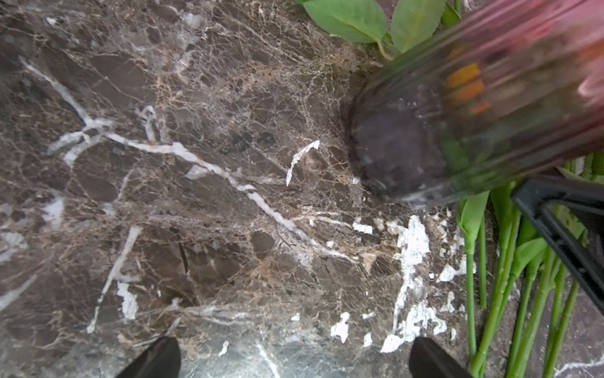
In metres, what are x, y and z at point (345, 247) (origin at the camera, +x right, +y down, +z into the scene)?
(0.032, 0.041, 0.198)

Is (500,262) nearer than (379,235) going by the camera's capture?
No

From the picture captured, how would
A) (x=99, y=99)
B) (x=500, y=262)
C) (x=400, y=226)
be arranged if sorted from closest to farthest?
(x=99, y=99) → (x=400, y=226) → (x=500, y=262)

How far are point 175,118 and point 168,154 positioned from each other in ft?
0.073

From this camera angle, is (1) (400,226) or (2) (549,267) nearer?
(1) (400,226)

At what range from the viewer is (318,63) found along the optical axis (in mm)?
214

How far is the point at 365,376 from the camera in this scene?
18.9 centimetres

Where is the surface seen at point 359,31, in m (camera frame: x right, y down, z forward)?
(0.045, -0.117, 0.218)

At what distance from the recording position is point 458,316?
0.757ft

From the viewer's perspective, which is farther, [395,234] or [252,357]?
[395,234]

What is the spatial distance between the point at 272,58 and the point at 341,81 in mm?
58

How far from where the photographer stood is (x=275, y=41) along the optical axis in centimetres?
20.3

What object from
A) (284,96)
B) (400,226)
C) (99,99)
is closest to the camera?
(99,99)

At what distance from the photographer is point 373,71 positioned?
0.234m

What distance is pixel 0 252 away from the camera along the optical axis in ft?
0.412

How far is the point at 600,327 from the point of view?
30.7 cm

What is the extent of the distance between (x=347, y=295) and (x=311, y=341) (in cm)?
3.9

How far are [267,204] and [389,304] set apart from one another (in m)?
0.120

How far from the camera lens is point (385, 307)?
20.4cm

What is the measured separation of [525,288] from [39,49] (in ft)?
1.355

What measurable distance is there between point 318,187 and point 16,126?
6.88 inches

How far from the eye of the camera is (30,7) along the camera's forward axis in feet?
0.481

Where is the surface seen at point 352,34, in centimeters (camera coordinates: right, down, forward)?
(4.0, -11.5, 22.0)
